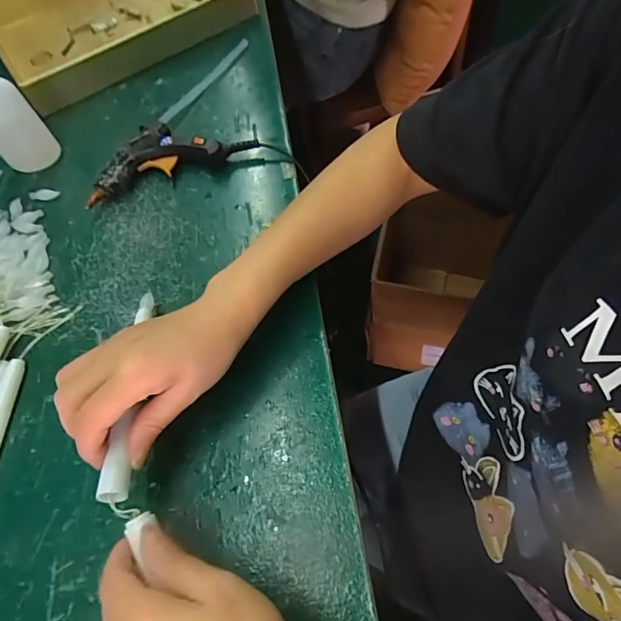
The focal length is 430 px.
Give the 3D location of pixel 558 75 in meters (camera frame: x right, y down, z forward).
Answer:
(0.136, -0.128, 0.233)

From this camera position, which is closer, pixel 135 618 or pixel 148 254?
pixel 135 618

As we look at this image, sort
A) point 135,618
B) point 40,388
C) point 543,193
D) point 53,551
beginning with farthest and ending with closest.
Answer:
point 40,388
point 53,551
point 543,193
point 135,618

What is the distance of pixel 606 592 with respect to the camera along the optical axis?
0.755ft

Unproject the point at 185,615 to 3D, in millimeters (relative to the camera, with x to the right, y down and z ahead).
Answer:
(-58, 142, 200)

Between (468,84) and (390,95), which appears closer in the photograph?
(468,84)

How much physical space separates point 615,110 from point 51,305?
17.15 inches

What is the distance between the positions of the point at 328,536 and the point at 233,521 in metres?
0.064

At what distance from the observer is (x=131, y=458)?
0.265 m

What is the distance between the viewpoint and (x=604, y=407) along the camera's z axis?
23.2 centimetres

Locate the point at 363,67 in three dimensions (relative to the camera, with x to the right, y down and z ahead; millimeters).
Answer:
(131, -584, 1054)

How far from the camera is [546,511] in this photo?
289 millimetres

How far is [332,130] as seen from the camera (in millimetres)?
1103

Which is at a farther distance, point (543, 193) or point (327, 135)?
point (327, 135)

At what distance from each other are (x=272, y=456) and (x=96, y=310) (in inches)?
8.29

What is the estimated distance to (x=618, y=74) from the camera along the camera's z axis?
0.674 ft

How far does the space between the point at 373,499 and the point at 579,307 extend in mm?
338

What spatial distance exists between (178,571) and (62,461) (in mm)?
154

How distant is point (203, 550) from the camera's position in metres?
0.282

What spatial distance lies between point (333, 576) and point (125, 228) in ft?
1.178

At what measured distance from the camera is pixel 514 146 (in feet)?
0.888

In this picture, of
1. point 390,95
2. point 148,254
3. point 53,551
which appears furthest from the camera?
point 390,95

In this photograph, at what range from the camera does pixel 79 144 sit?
513 mm
